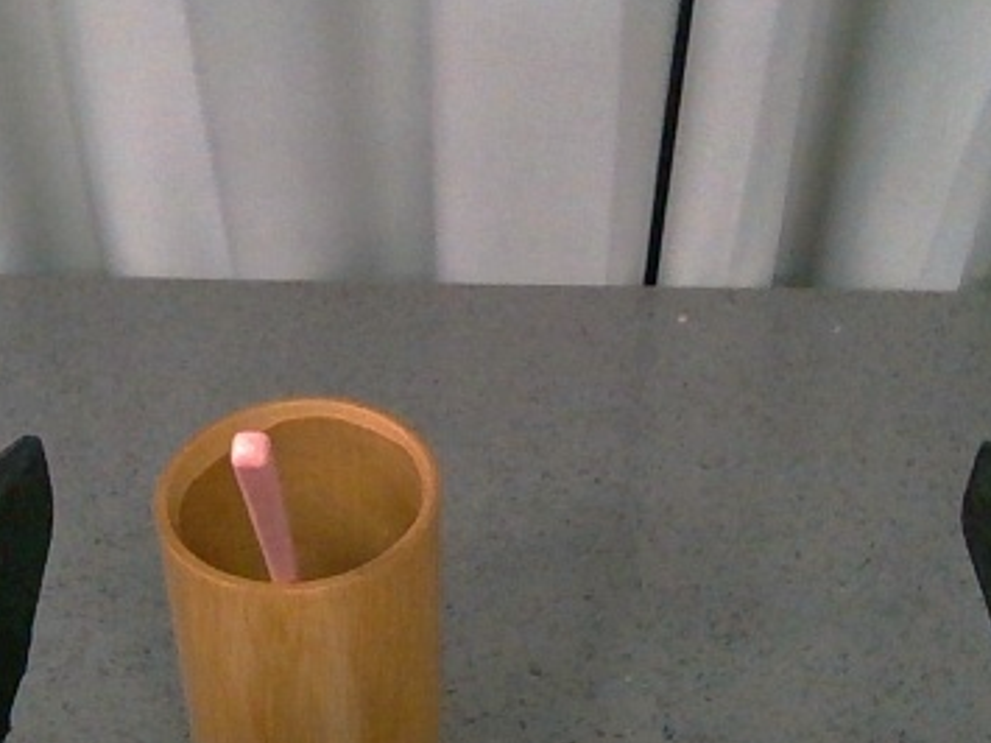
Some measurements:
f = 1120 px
L/R of the holder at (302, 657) w.r.t. gripper: Left.
the holder along-axis offset from fingertips: 120 mm.
end effector line-up move for the chopstick: 37 mm left, 104 mm down.
tool tip to the chopstick along axis: 101 mm.
